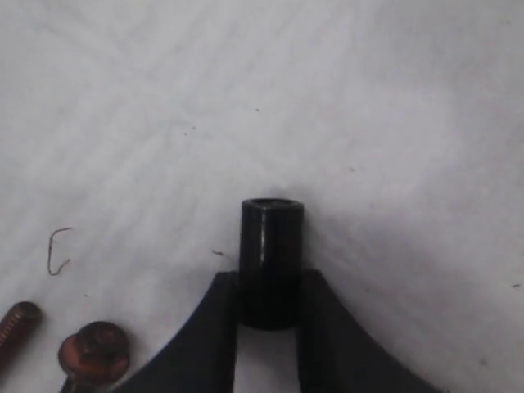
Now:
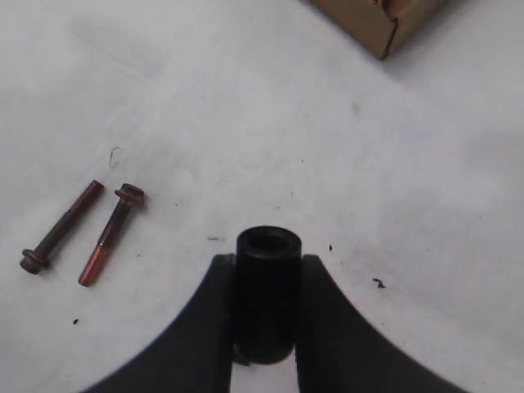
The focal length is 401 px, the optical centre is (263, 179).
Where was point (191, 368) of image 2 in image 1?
on the gripper
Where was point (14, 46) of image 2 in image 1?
out of view
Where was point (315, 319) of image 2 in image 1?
on the gripper
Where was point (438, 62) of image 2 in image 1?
out of view
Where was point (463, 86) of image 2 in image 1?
out of view
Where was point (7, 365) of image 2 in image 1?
out of view
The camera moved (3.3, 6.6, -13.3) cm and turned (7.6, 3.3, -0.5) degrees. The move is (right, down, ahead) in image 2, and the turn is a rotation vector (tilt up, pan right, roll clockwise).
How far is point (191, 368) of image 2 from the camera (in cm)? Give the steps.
Same point in image 1: it moves with the camera, so can't triangulate
Estimated depth ~ 6.7 cm
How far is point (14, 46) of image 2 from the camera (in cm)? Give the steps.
Same point in image 1: out of view, so can't triangulate
Estimated depth ~ 25.4 cm
